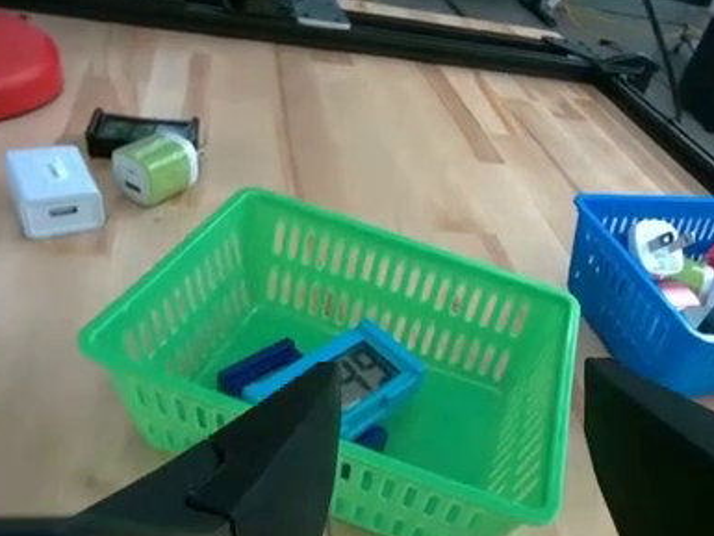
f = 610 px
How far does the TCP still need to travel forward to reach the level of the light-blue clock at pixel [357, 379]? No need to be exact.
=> 11 cm.
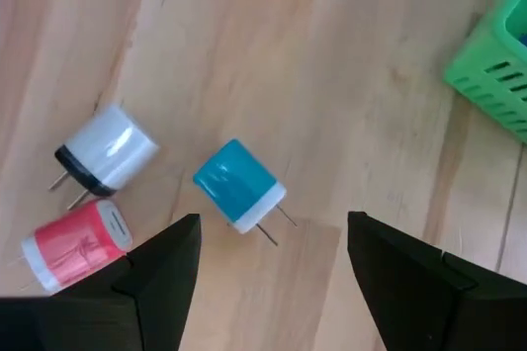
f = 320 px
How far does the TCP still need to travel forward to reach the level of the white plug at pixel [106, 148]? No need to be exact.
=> 4 cm.
